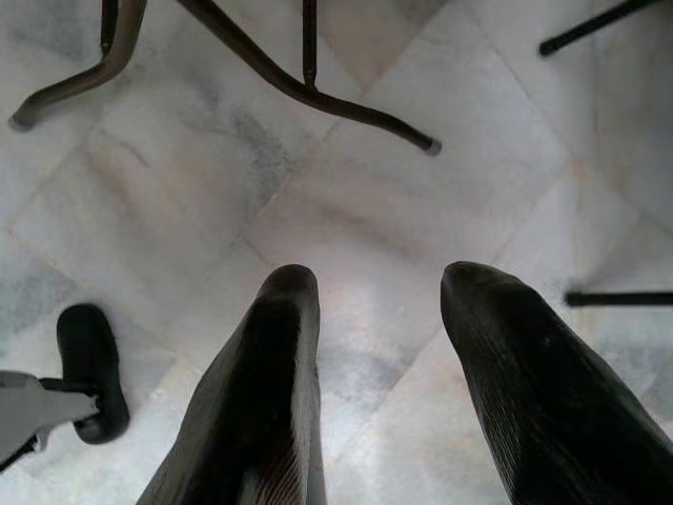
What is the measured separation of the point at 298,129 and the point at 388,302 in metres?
0.305

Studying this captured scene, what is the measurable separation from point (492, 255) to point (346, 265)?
0.238 meters

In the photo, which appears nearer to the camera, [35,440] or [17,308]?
[35,440]

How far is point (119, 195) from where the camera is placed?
636 mm

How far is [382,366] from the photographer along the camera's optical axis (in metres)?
0.649

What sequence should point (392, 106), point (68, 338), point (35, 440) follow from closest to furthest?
point (35, 440)
point (68, 338)
point (392, 106)

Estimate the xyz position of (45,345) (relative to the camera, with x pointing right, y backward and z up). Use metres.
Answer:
(-0.422, -0.611, -0.138)

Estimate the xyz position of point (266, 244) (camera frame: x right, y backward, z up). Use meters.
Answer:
(-0.106, -0.649, 0.009)

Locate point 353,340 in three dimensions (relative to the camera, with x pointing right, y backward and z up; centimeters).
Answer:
(2.8, -64.9, -13.8)

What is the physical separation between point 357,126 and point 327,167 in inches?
3.25

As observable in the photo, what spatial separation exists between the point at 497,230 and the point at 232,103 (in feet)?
1.539

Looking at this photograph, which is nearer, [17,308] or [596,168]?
[17,308]

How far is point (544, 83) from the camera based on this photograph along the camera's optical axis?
0.719m

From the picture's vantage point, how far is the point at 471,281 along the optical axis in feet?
0.280

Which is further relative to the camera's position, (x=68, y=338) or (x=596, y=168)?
(x=596, y=168)

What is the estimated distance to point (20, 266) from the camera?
2.023 ft

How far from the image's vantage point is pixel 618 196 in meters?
0.714

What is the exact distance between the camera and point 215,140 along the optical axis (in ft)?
2.144

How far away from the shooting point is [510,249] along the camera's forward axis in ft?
2.240

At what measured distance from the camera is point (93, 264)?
625mm

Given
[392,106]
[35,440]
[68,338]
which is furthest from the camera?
[392,106]

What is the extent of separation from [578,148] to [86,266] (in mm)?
814

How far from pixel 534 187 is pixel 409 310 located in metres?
0.295
